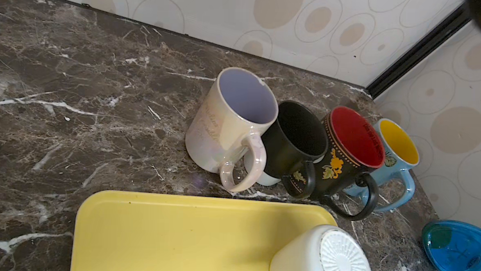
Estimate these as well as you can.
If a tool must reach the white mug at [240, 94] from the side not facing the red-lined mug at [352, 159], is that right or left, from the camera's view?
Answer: Left.
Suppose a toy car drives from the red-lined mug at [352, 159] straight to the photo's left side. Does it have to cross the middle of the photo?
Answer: Yes.
